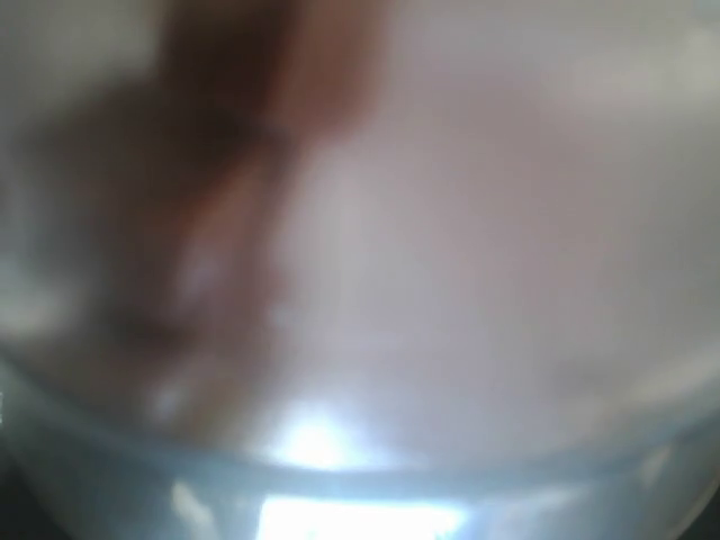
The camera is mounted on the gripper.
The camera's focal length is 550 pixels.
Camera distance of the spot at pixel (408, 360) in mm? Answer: Depth: 124mm.
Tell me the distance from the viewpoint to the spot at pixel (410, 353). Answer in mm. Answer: I'd estimate 123mm.
